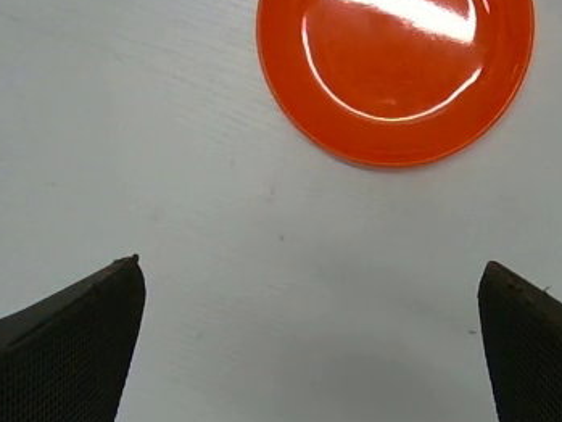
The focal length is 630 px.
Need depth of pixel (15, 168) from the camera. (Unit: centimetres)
39.8 centimetres
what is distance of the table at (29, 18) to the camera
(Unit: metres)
0.384 metres
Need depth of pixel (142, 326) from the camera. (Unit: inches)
15.7 inches
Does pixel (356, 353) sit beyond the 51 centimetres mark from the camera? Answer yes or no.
no
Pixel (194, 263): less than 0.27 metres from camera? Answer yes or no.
no
